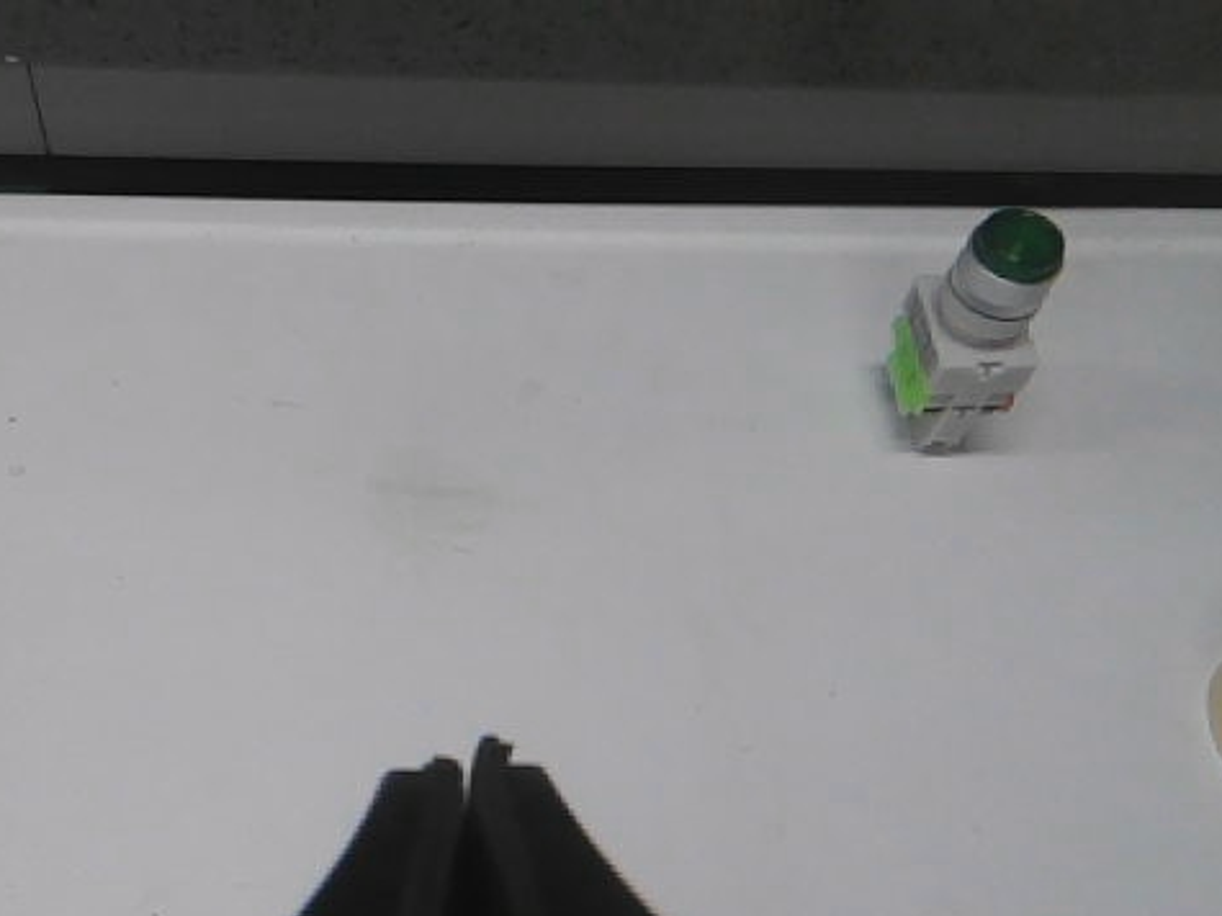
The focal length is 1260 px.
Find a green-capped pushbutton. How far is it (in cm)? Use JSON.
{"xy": [1014, 243], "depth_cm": 35.1}
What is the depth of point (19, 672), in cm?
34.6
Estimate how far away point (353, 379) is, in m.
0.411
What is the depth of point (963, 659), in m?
0.376
